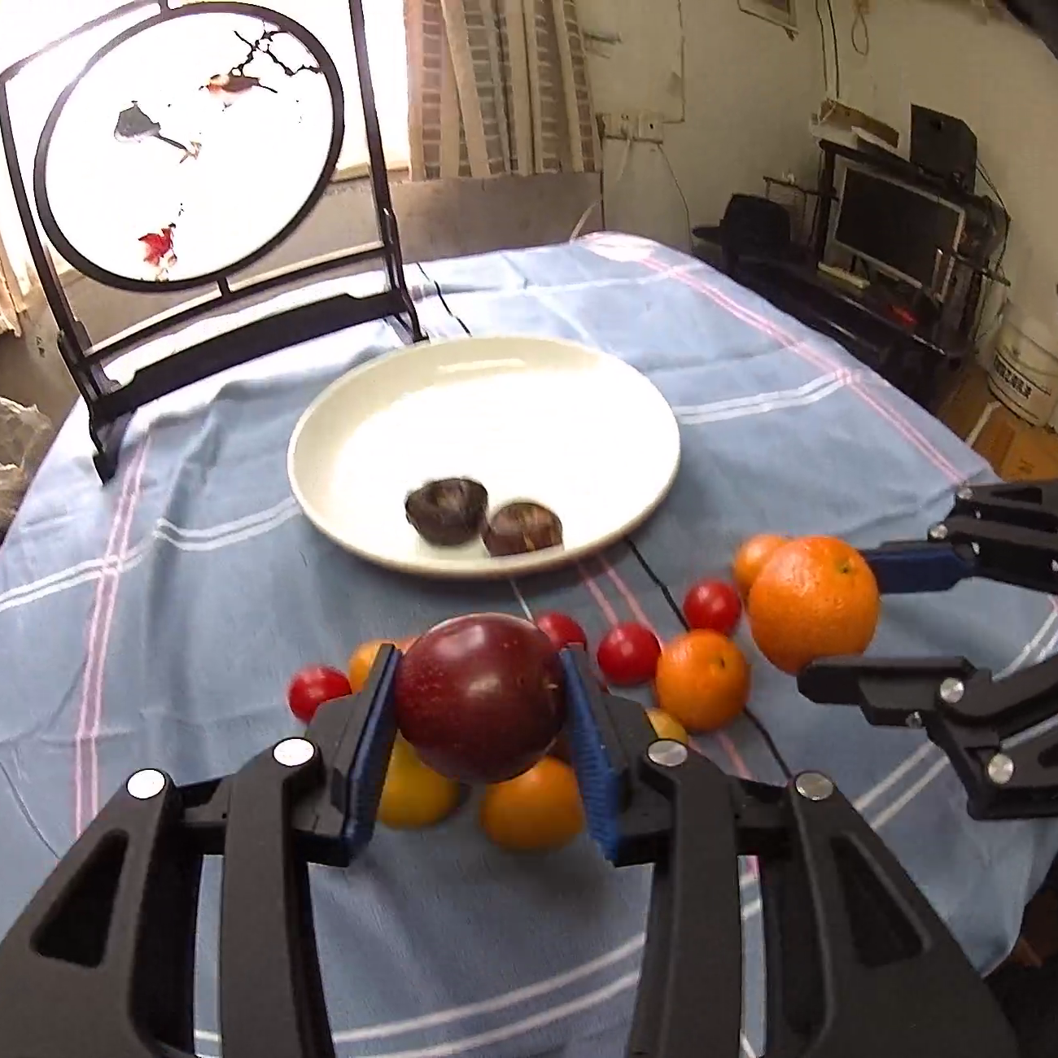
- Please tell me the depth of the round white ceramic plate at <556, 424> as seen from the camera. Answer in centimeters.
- About 35.5 cm.
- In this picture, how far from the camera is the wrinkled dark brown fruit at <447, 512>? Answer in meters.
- About 0.267 m.
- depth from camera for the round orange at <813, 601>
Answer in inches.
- About 4.6 in.
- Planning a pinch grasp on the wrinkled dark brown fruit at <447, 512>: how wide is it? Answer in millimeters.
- About 43 mm.
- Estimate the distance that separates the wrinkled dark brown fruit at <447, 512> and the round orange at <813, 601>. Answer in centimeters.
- About 18.9 cm.
